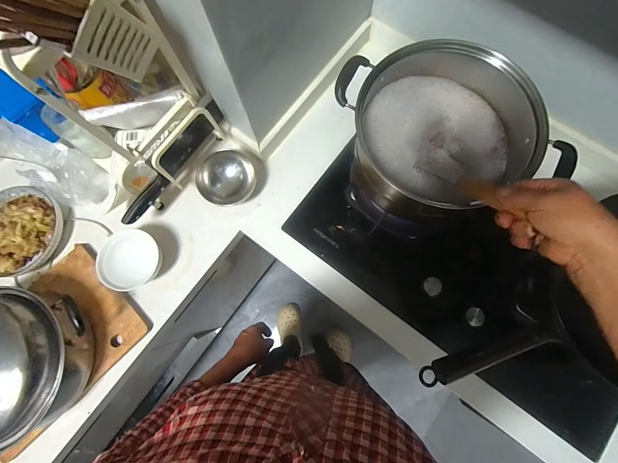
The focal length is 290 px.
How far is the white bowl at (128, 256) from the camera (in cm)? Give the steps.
Edge pixels: (95, 260), (162, 260)
Real size ≈ 13.5 cm
Size in the image = 162 − 95 = 67 px
Depth = focal length × real size ÷ size in the image = 290 × 13.5 ÷ 67 = 58.4 cm
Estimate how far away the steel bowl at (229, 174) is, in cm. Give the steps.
Edge pixels: (195, 177), (256, 177)
Real size ≈ 13.4 cm
Size in the image = 256 − 195 = 61 px
Depth = focal length × real size ÷ size in the image = 290 × 13.4 ÷ 61 = 63.7 cm
